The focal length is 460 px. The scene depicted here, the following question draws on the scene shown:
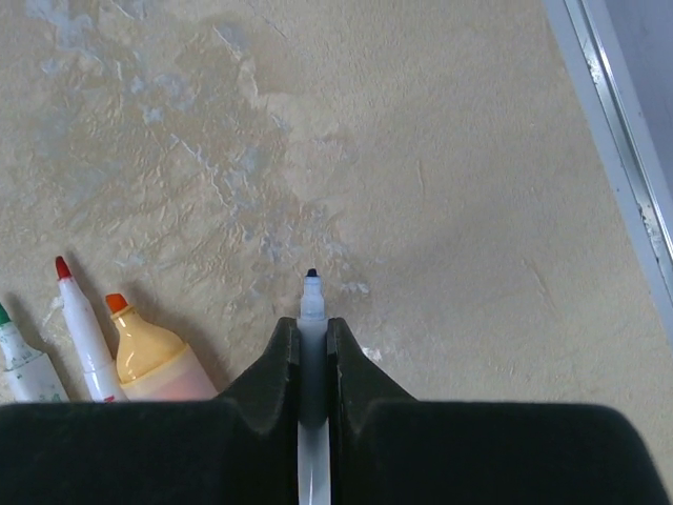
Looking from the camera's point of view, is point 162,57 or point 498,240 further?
point 498,240

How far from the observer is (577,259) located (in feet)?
0.60

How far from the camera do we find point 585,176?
0.596ft

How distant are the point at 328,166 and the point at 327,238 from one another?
2.4 cm

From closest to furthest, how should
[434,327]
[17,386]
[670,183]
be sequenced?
[17,386] → [434,327] → [670,183]

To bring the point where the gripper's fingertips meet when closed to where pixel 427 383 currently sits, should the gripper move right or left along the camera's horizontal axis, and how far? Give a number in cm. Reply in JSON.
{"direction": "right", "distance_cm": 4.1}

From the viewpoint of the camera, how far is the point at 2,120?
0.13m

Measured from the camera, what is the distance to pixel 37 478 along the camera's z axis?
0.03m

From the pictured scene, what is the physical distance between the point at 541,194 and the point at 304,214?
92mm

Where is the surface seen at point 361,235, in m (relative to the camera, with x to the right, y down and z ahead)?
(0.008, -0.006, 0.161)

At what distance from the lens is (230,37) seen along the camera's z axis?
0.14 meters

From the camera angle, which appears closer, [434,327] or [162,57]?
[162,57]

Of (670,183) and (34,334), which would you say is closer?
(34,334)

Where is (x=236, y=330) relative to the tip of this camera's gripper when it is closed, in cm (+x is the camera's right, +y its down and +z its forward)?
(-2.7, -0.2, 0.5)

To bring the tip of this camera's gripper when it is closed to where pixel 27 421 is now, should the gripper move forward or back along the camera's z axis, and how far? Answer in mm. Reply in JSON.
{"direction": "back", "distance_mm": 115}

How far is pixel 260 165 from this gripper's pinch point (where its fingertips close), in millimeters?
60

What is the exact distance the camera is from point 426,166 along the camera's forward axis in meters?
0.17

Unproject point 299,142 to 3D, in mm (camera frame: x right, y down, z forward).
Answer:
(-13, -37, 153)

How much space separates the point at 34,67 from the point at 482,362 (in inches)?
7.11

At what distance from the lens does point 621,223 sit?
0.618ft

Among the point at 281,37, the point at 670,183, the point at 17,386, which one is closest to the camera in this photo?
the point at 17,386

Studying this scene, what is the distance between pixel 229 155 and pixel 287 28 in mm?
45

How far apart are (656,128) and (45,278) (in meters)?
0.25

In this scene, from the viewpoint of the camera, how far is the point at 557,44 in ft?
0.57

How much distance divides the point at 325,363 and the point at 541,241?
0.11 m

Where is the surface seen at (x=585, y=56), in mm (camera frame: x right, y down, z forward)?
(98, -77, 182)

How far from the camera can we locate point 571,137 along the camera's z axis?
17.9 cm
